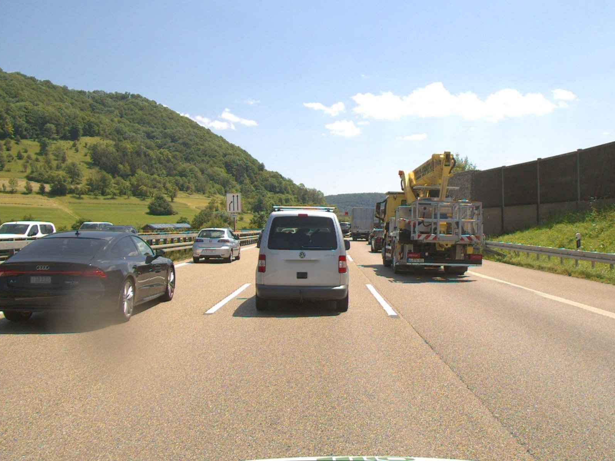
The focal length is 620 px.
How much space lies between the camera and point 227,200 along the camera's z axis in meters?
53.2

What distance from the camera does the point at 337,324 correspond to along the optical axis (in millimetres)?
9960

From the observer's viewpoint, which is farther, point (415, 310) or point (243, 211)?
point (243, 211)

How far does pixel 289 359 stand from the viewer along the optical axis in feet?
24.0

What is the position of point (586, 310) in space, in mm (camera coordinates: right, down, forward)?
(5270, 1451, 11515)

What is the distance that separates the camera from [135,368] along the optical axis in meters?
6.78

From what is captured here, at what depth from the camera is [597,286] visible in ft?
54.6

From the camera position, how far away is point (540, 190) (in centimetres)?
4008

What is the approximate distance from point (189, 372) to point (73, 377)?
115 cm

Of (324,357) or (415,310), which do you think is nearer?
(324,357)

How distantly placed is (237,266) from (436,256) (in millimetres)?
8380

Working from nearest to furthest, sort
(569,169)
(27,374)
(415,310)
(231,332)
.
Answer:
(27,374)
(231,332)
(415,310)
(569,169)

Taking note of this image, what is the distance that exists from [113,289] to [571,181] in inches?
1292

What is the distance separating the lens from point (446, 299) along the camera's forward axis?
13560 millimetres

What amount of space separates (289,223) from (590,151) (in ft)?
87.6

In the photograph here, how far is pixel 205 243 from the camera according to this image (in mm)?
26031

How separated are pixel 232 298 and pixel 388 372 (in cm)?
725

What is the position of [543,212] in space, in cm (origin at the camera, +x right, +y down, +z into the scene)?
(1537, -113, 3981)

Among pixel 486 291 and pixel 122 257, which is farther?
pixel 486 291

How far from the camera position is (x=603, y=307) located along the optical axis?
1205 centimetres

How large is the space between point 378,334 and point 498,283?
9.56 meters

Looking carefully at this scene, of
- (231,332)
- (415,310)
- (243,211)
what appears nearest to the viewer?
(231,332)

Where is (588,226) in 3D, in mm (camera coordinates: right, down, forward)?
(13932, -205, 30248)
